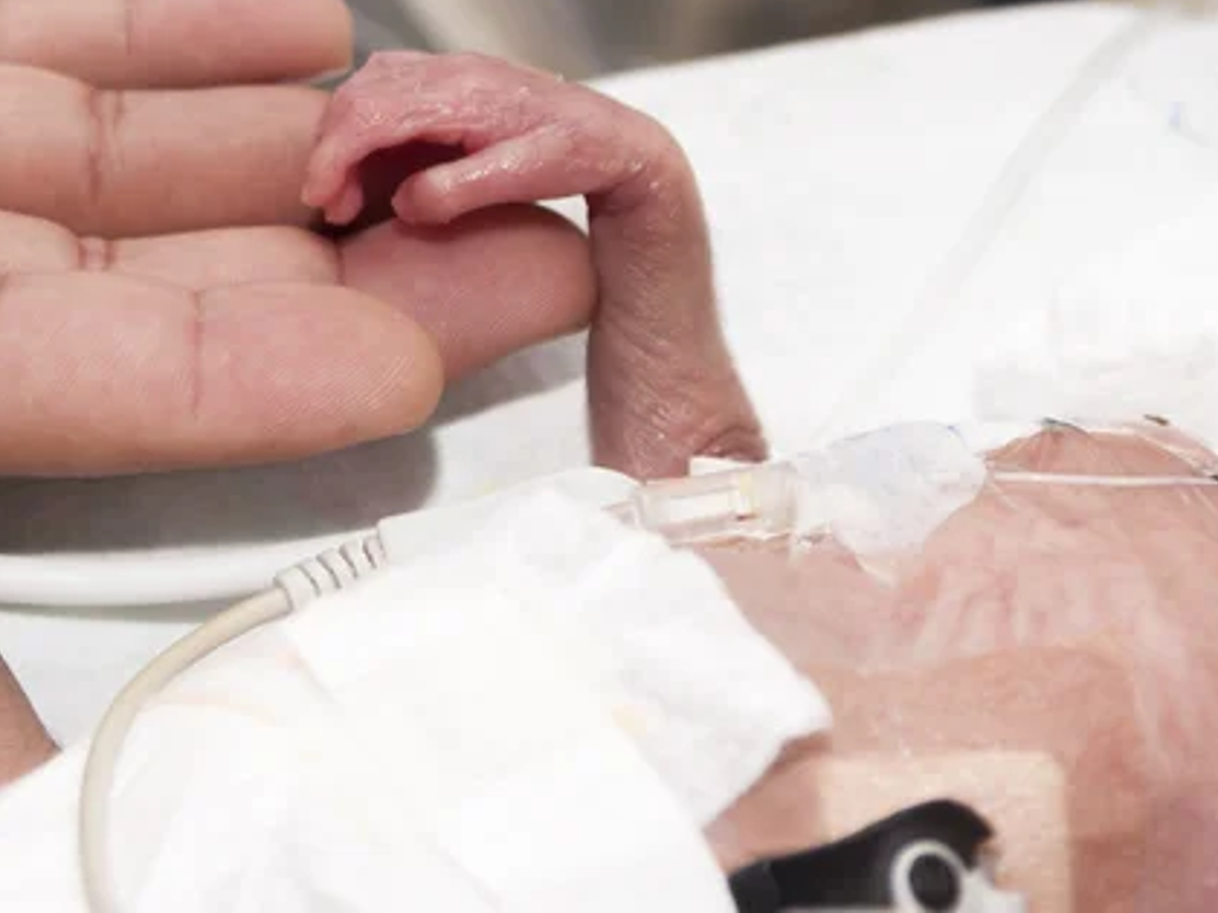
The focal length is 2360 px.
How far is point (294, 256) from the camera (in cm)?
29.4
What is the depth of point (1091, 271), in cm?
31.9
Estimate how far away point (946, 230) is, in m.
0.33
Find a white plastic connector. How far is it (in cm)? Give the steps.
Position in the image: (717, 505)
Edge pixels: (630, 514), (793, 499)
Size in the image = sqrt((793 - 630)**2 + (514 - 499)**2) = 164 px
Physical size ~ 1.7 cm
Depth = focal length * physical size / size in the image = 2360 * 1.7 / 164 = 24.5 cm
